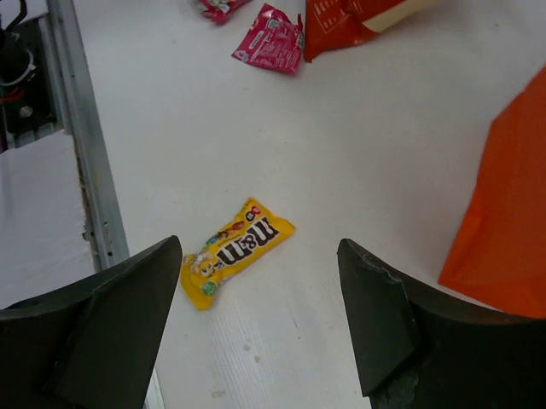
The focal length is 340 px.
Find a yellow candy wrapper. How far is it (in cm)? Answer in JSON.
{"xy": [257, 230], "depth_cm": 35.7}
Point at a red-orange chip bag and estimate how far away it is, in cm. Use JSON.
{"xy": [336, 23], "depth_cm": 41.7}
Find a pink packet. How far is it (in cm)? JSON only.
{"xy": [271, 44], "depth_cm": 44.6}
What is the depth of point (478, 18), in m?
0.427
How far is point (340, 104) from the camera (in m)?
0.417
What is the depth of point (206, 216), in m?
0.396
